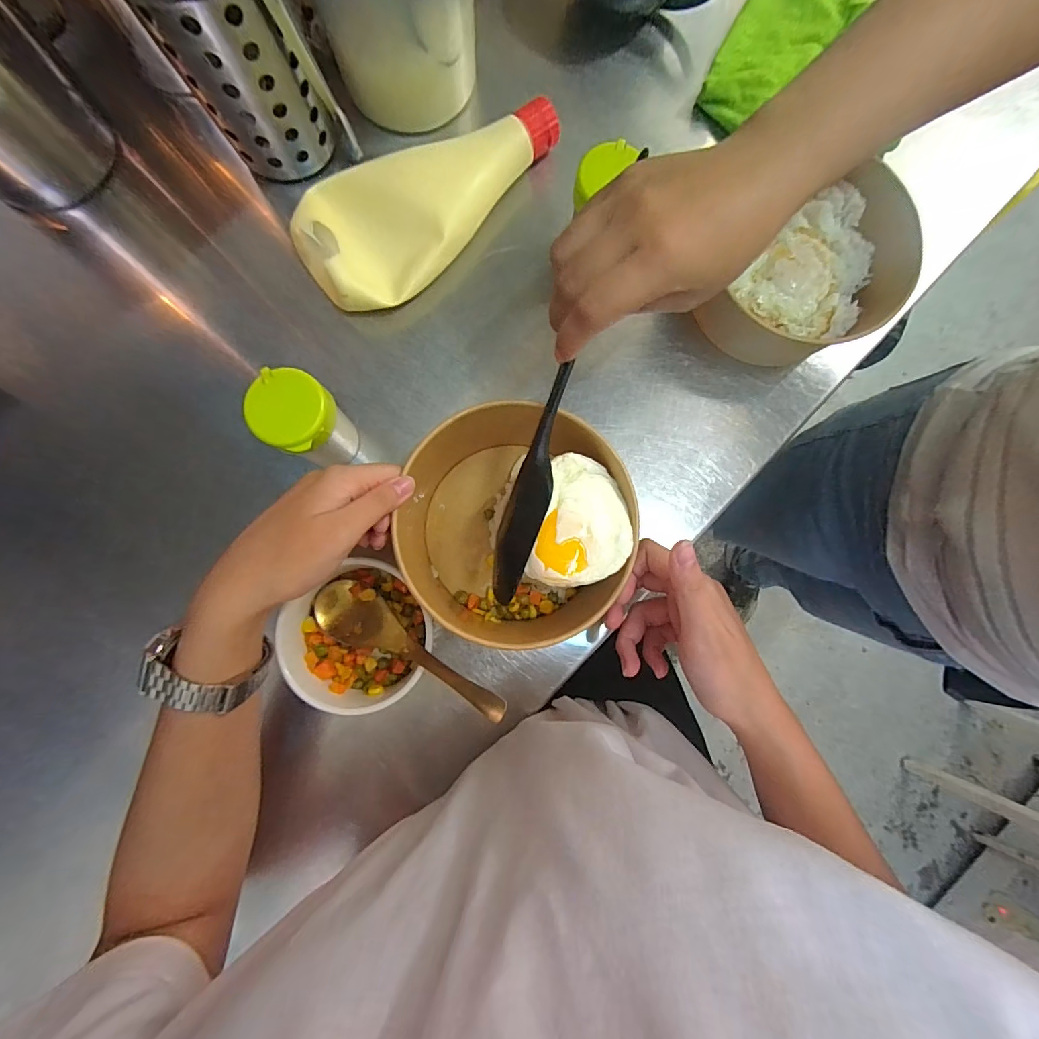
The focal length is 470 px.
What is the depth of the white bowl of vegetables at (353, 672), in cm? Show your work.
Edges: (351, 558), (351, 716)
Real size ≈ 10.6 cm
Size in the image = 716 - 558 = 158 px
Distance = focal length · real size / size in the image = 470 · 10.6 / 158 = 31.5 cm
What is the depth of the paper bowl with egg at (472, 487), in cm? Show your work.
Edges: (514, 400), (514, 651)
Real size ≈ 16.5 cm
Size in the image = 651 - 400 = 251 px
Distance = focal length · real size / size in the image = 470 · 16.5 / 251 = 30.9 cm
